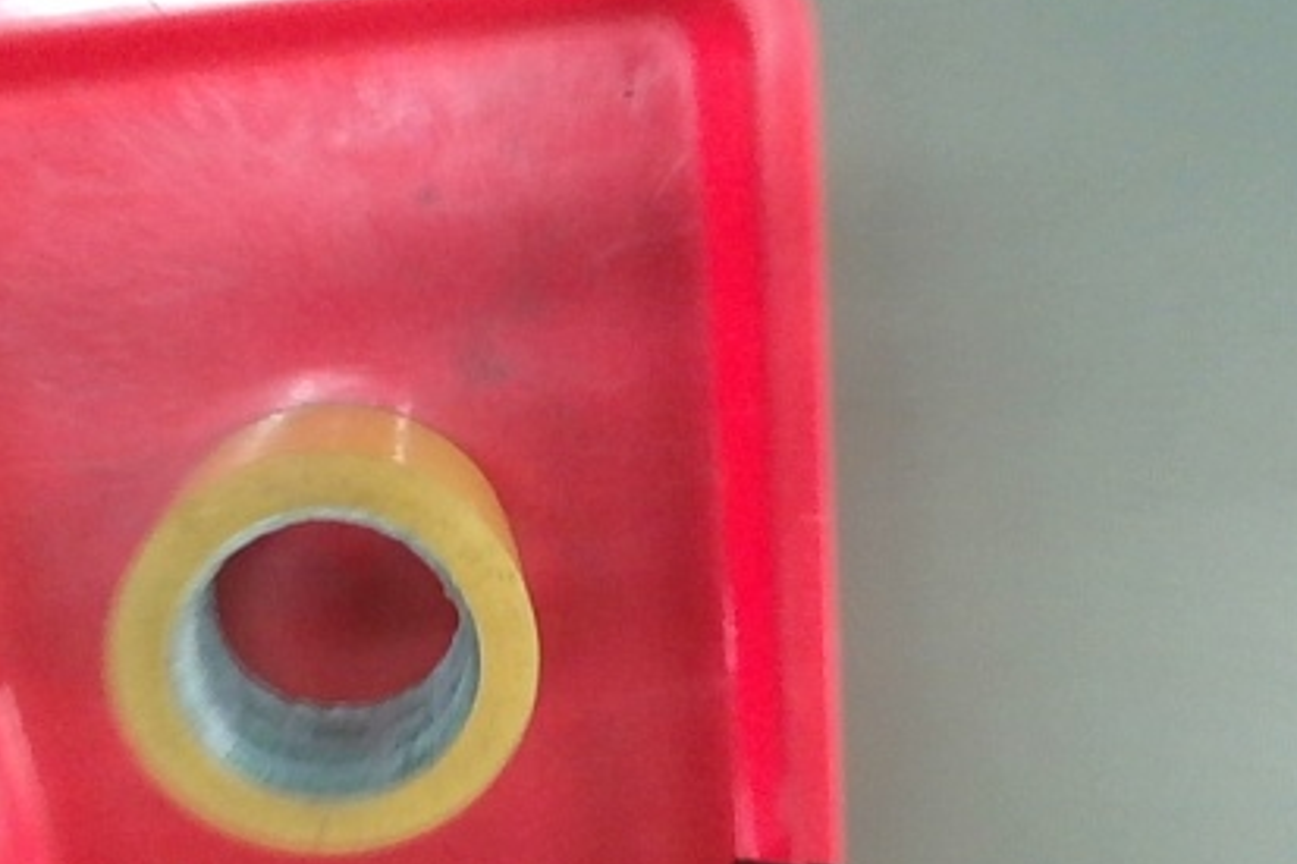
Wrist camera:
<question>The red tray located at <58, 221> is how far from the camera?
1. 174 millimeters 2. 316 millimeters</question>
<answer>2. 316 millimeters</answer>
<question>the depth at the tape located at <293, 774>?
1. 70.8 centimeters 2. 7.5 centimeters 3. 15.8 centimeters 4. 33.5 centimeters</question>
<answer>4. 33.5 centimeters</answer>
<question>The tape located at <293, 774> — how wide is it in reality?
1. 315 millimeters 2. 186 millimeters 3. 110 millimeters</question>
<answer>3. 110 millimeters</answer>
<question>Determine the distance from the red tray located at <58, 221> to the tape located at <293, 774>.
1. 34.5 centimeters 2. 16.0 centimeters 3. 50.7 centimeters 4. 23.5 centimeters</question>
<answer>2. 16.0 centimeters</answer>
